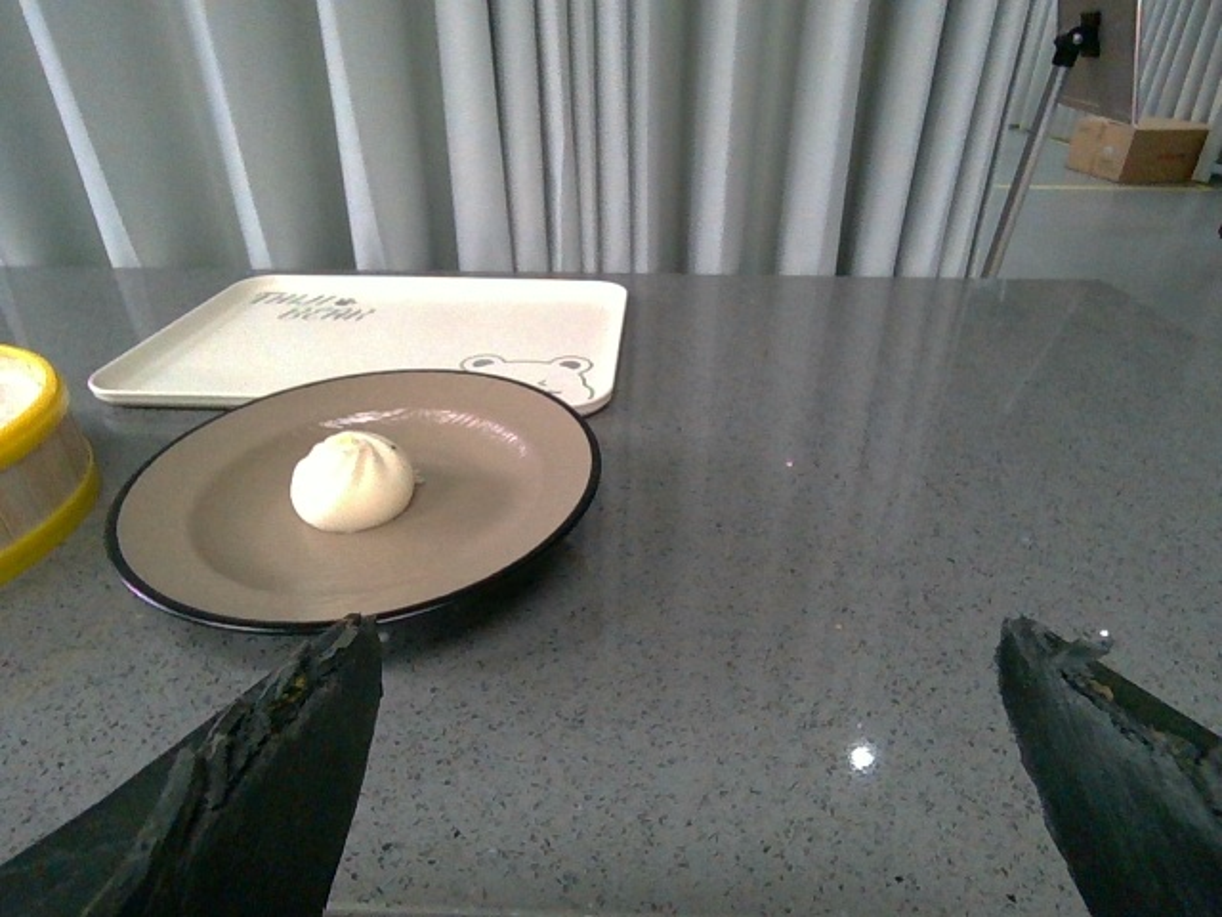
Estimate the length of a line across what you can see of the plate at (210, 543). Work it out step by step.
True size ≈ 21.6 cm
Edge pixels: (107, 531), (599, 469)
Size in the image = sqrt((599 - 107)^2 + (531 - 469)^2) = 496 px
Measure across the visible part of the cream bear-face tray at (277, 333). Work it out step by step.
True size ≈ 37.7 cm
Edge pixels: (148, 338), (618, 347)
Size in the image = sqrt((618 - 148)^2 + (347 - 338)^2) = 470 px
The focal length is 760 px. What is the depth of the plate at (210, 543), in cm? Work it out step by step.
Distance = focal length * true size / size in the image = 760 * 21.6 / 496 = 33.1 cm
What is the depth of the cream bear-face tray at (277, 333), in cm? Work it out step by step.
Distance = focal length * true size / size in the image = 760 * 37.7 / 470 = 61.0 cm
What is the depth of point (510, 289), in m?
0.727
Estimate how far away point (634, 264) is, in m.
0.802
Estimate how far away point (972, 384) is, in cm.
55.7
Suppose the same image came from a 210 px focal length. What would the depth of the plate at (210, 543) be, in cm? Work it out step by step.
Distance = focal length * true size / size in the image = 210 * 21.6 / 496 = 9.1 cm
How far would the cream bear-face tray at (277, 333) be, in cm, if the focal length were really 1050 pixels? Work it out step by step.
Distance = focal length * true size / size in the image = 1050 * 37.7 / 470 = 84.2 cm
